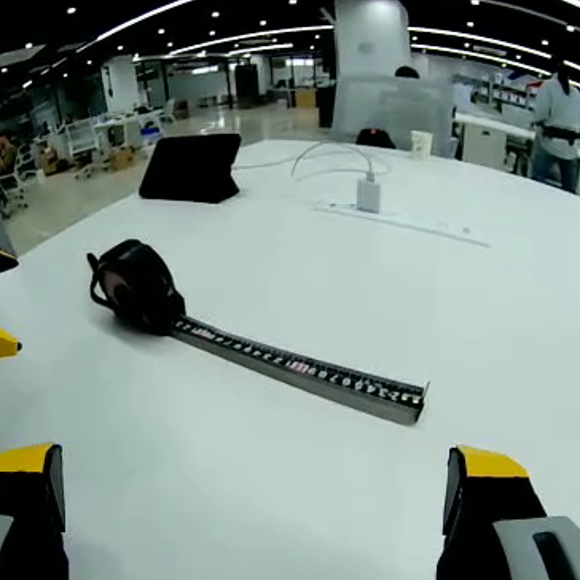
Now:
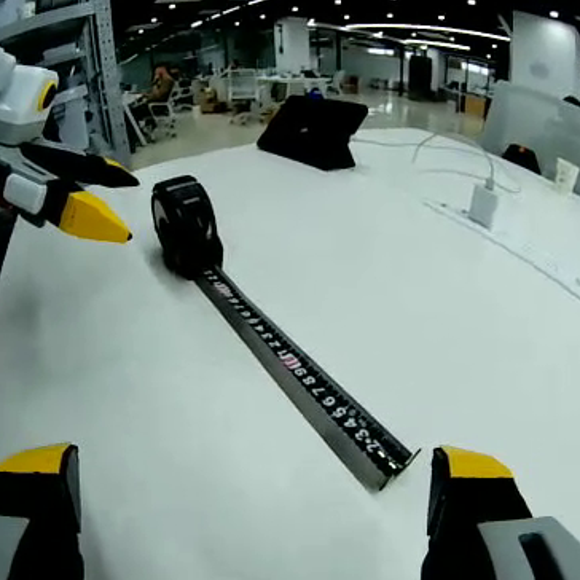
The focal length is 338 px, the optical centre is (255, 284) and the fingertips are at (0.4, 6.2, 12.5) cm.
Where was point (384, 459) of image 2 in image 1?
[408, 400]
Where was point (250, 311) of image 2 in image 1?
[240, 343]
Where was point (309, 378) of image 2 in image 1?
[322, 372]
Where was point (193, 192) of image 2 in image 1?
[145, 253]
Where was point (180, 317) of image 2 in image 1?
[174, 370]
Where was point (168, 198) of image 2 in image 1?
[121, 266]
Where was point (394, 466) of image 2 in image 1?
[416, 401]
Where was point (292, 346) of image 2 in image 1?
[292, 356]
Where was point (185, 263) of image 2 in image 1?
[155, 322]
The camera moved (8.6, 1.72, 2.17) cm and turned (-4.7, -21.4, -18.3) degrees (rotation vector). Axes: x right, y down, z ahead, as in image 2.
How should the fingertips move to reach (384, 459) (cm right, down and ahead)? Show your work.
Same point in image 1: (408, 400)
Lens distortion: large, but it has little effect on this depth
Without the rotation = (408, 400) rotated by (4.7, 21.4, 18.3) degrees = (532, 470)
Shift in x = 532 - 384 = 148 px
Pixels from centre = 532 - 255 = 277 px
Depth = (focal length * move right - pixels from centre * move ahead) / shift = (338 * 8.6 - 277 * 2.17) / 148 = (2906.8 - 601.09) / 148 = 2305.71 / 148 = 15.6 cm
Right of the camera ~ 7.0 cm
Down from the camera ~ 9.4 cm
From the fingertips = (right, down, depth) - fingertips = (7.0, 9.4, 15.6) - (0.4, 6.2, 12.5) = (6.6, 3.2, 3.1) cm
Would the fingertips close on that exact spot? no
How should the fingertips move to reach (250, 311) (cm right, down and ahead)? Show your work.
Same point in image 1: (240, 343)
Lens distortion: small
Without the rotation = (240, 343) rotated by (4.7, 21.4, 18.3) degrees = (353, 330)
Shift in x = 353 - 250 = 103 px
Pixels from centre = 353 - 255 = 98 px
Depth = (focal length * move right - pixels from centre * move ahead) / shift = (338 * 8.6 - 98 * 2.17) / 103 = (2906.8 - 212.66) / 103 = 2694.14 / 103 = 26.2 cm
Right of the camera = (x - centre x) * depth / focal length = (250 - 255) * 26.2 / 338 = -0.4 cm
Down from the camera = (y - centre y) * depth / focal length = (311 - 284) * 26.2 / 338 = 2.1 cm
From the fingertips = (right, down, depth) - fingertips = (-0.4, 2.1, 26.2) - (0.4, 6.2, 12.5) = (-0.8, -4.1, 13.7) cm
Would the fingertips close on that exact spot? no
